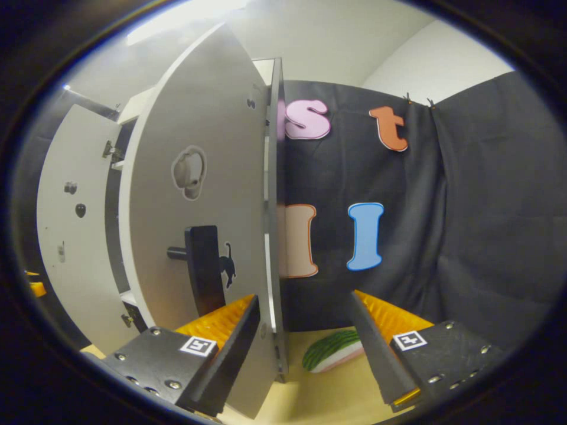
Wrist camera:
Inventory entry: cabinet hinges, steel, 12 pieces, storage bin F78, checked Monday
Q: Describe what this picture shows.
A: A two-fingered gripper is in front of an open pale cabinet door with stickers and a handle, next to a black cloth with colourful letters on it.
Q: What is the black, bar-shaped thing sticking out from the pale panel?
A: A door handle
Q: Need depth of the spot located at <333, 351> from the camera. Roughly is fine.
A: 425 mm
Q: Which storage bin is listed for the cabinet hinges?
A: F78
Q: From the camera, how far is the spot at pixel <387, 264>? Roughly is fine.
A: 682 mm
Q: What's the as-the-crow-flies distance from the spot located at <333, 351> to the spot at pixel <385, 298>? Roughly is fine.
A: 395 mm
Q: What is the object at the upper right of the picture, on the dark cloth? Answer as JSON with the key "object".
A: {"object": "letter t"}
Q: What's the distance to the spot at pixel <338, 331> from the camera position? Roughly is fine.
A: 626 mm
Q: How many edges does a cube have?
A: 12 edges
